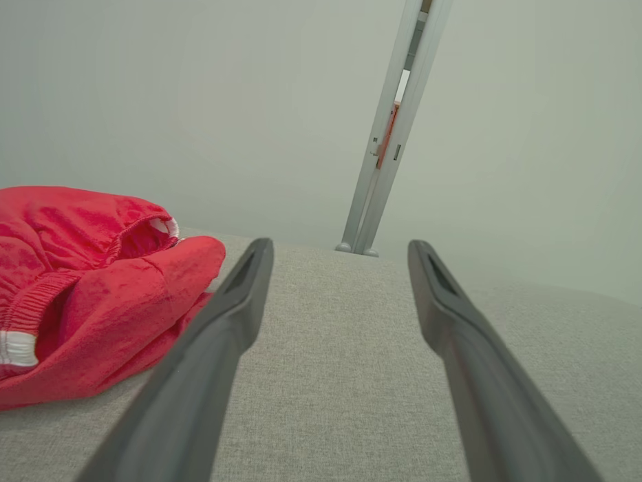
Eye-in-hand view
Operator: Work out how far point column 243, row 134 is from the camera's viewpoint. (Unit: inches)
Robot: Roughly 27.6 in.
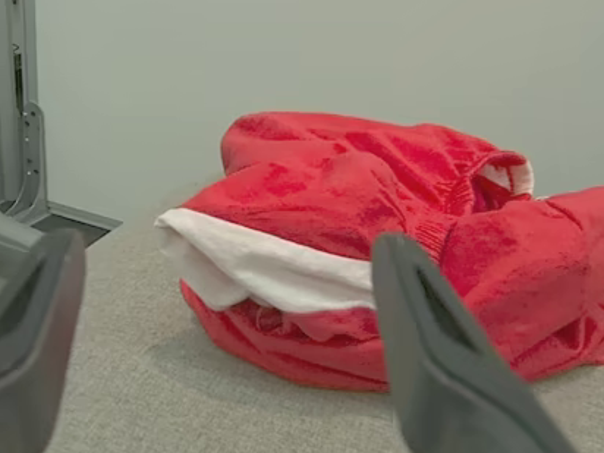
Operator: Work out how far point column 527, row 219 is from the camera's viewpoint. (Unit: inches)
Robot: Roughly 12.8 in.
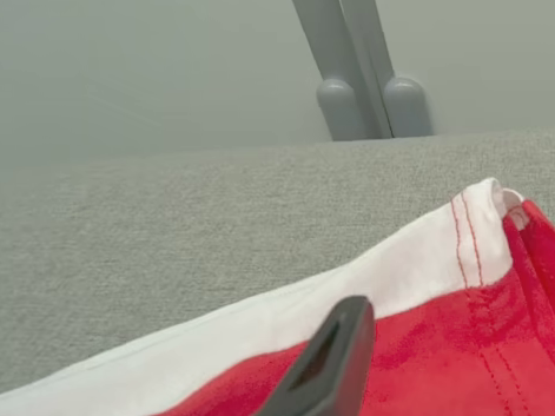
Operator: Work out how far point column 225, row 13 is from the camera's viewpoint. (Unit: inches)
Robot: Roughly 23.1 in.
